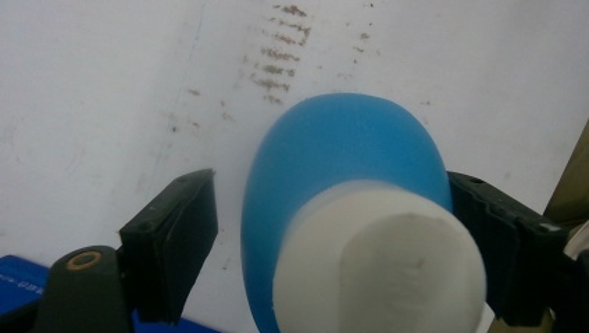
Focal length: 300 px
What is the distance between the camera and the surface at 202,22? 21.9 centimeters
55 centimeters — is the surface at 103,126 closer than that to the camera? yes
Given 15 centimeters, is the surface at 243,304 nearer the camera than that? no
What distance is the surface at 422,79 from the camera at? 22.4 centimeters
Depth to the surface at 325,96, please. 9.5 centimeters
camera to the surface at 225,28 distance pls 22.0 centimeters
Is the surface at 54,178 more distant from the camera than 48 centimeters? no
